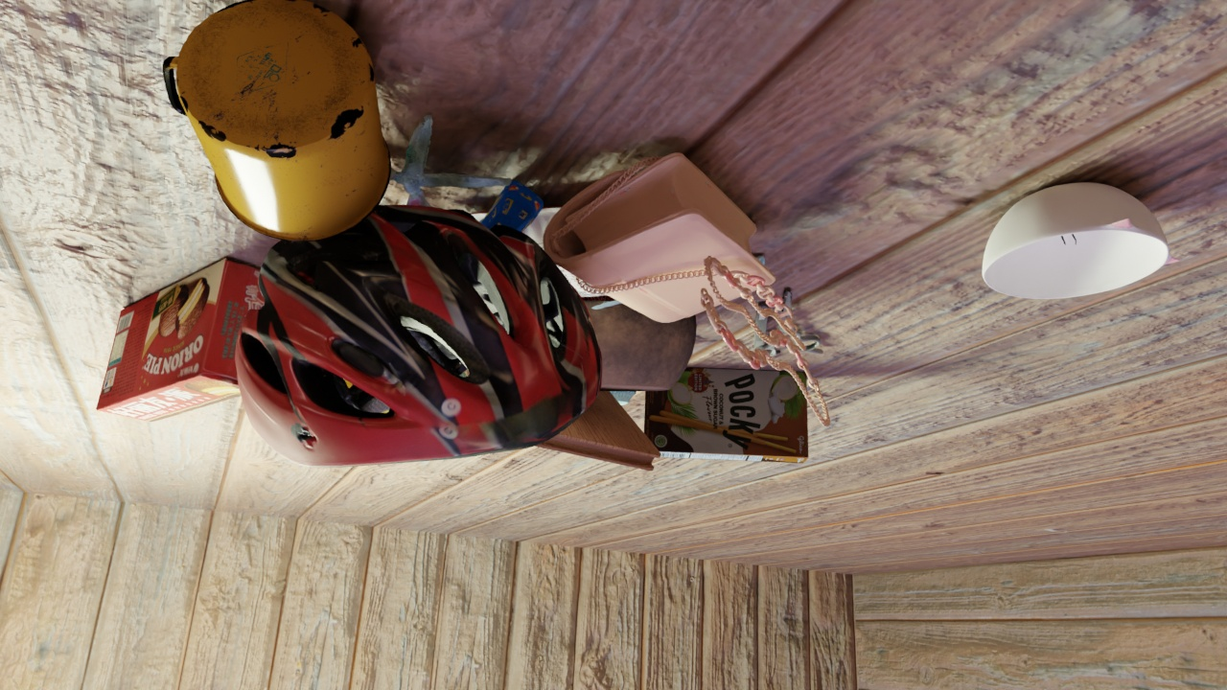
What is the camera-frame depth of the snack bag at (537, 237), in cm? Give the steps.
Edge pixels: (476, 212), (605, 306)
True size across the line of sight ≈ 12.9 cm
Size in the image = sqrt((605 - 476)^2 + (306 - 212)^2) = 160 px
Focal length ≈ 880 px
Distance from the camera = focal length * true size / size in the image = 880 * 12.9 / 160 = 71.0 cm
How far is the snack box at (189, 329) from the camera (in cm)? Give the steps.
Edge pixels: (98, 409), (257, 268)
True size across the line of sight ≈ 20.8 cm
Size in the image = sqrt((257 - 98)^2 + (409 - 268)^2) = 213 px
Distance from the camera = focal length * true size / size in the image = 880 * 20.8 / 213 = 85.9 cm
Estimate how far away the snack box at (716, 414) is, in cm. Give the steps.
Edge pixels: (645, 410), (807, 417)
True size across the line of sight ≈ 18.9 cm
Size in the image = sqrt((807 - 645)^2 + (417 - 410)^2) = 162 px
Distance from the camera = focal length * true size / size in the image = 880 * 18.9 / 162 = 102.7 cm
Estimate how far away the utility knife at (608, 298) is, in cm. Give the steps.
Edge pixels: (577, 291), (765, 263)
True size across the line of sight ≈ 15.9 cm
Size in the image = sqrt((765 - 577)^2 + (291 - 263)^2) = 190 px
Distance from the camera = focal length * true size / size in the image = 880 * 15.9 / 190 = 73.6 cm
